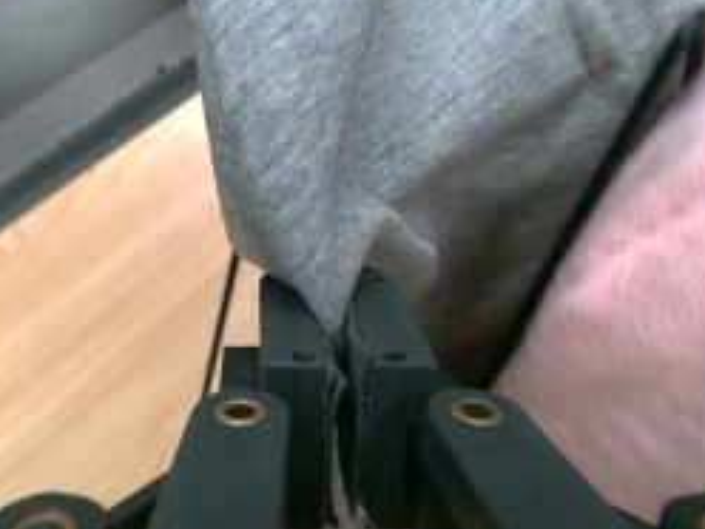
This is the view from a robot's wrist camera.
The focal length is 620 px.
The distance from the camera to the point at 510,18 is 4 in.
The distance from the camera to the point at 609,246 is 4 in.
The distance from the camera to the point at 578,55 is 5 in.
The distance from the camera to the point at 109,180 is 14 in.
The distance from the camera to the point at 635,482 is 4 in.
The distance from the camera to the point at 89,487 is 10 in.
